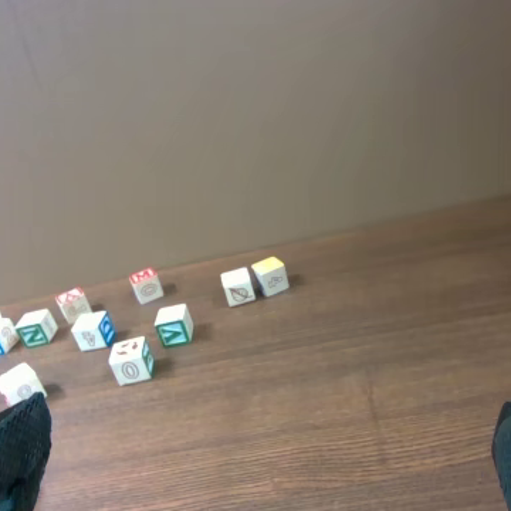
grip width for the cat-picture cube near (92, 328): 0.040 m.
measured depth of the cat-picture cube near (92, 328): 0.482 m.
